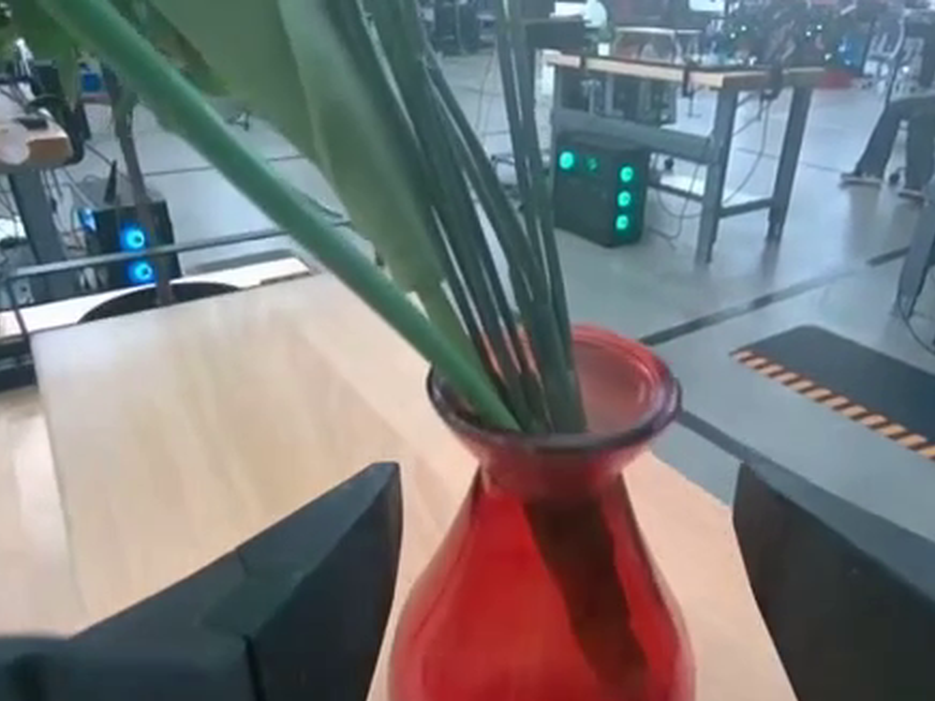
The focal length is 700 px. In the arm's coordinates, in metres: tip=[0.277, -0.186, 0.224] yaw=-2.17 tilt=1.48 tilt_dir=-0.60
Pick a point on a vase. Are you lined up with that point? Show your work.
Vase: pixel (541, 652)
Spot straight below the gripper: (578, 501)
Offset right in the picture ≈ -0.005 m
Offset up in the picture ≈ -0.006 m
Picture right, in the arm's axes = (cos(yaw), sin(yaw)) = (cos(-2.17), sin(-2.17)) = (-0.564, -0.826)
Picture up, in the arm's axes = (-sin(yaw), cos(yaw)) = (0.826, -0.564)
Move = offset right × picture right + offset up × picture up = -0.005 × (-0.564, -0.826) + (-0.006) × (0.826, -0.564) = (-0.002, 0.008) m
Target = tip + move = (0.277, -0.186) + (-0.002, 0.008) = (0.275, -0.178) m
Distance to move = √((-0.002)² + 0.008²) = 0.008 m
Lined up (within 0.02 m)? 0.008 < 0.02, so yes
